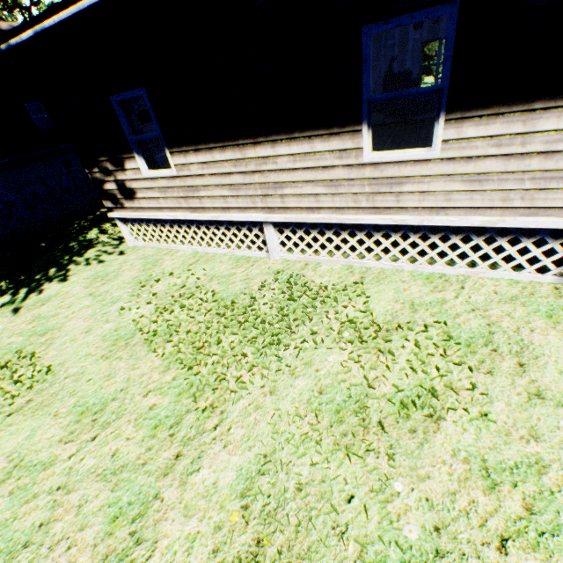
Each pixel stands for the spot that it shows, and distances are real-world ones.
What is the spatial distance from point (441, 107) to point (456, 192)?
3.79ft

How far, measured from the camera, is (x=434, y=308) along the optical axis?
4.30m

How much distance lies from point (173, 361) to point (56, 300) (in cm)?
431

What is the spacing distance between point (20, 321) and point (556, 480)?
884 cm

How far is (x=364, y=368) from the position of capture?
3.60 metres

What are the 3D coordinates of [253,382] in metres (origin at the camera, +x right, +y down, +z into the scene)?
(-0.37, 1.35, 3.78)

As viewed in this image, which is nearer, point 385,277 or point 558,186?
point 558,186

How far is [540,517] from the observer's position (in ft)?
7.39

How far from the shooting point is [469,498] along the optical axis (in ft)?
7.95

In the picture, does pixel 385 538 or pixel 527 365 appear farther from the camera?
pixel 527 365

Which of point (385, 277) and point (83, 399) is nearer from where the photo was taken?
point (83, 399)

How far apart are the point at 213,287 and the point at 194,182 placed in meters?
2.29

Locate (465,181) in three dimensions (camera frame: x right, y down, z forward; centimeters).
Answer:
(259, -141, 396)

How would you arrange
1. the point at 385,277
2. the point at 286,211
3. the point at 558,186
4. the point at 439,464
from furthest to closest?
the point at 286,211 > the point at 385,277 > the point at 558,186 > the point at 439,464

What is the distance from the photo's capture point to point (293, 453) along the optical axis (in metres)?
2.95

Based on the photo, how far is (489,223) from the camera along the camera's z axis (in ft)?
13.3

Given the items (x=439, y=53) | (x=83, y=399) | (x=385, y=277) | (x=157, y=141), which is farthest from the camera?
(x=157, y=141)

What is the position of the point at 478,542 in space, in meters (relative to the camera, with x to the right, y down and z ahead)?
(1.54, 2.04, 2.20)

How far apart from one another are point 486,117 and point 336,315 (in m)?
3.24

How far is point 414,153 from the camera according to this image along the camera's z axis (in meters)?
4.05

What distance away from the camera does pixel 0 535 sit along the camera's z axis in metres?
2.82

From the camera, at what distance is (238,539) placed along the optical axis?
2467mm

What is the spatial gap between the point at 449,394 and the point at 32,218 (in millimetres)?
17779
